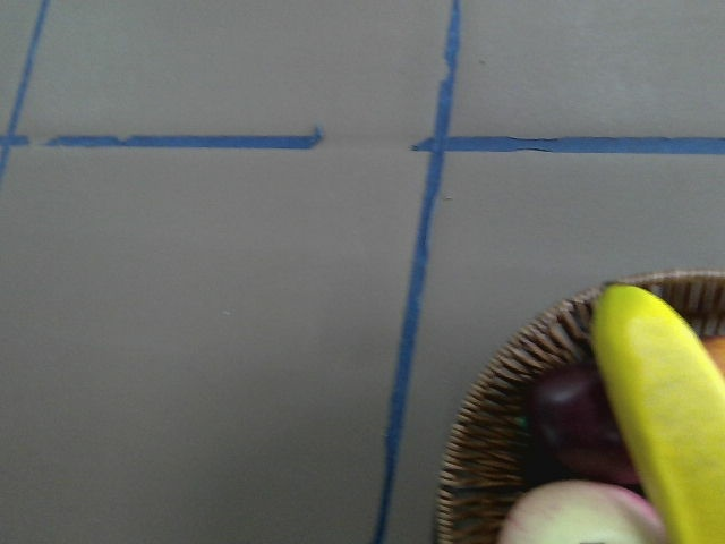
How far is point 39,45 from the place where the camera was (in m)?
0.489

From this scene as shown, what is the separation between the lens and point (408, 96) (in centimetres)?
36.1

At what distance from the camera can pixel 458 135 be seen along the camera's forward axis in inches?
13.58

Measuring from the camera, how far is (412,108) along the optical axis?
35.9 cm

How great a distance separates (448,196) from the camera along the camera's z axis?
0.340 meters

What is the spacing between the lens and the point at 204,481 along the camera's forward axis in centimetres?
35.5

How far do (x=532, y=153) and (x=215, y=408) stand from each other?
27.0 cm

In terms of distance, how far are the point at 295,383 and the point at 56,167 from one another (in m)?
0.294

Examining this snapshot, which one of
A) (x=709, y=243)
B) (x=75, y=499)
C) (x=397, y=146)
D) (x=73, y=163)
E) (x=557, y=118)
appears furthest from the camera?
(x=73, y=163)

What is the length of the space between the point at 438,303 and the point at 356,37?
8.08 inches

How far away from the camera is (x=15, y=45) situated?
0.500 m

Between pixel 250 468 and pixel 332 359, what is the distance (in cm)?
9.0

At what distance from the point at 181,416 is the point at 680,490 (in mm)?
304

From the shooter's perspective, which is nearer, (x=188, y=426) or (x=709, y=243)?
(x=709, y=243)

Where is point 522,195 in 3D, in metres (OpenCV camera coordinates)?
(0.099, -0.046, 0.325)

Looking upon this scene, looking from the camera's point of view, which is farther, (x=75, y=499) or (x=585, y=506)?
(x=75, y=499)

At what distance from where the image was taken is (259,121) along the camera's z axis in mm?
396

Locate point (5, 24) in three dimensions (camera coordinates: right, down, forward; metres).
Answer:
(-0.353, -0.242, 0.511)

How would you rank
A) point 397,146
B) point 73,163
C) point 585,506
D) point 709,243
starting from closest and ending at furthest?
point 585,506, point 709,243, point 397,146, point 73,163

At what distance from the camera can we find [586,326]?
0.264 metres

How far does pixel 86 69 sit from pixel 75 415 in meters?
0.297

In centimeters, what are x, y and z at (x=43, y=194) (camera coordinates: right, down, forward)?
(-27.6, -6.5, 45.1)

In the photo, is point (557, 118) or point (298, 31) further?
point (298, 31)
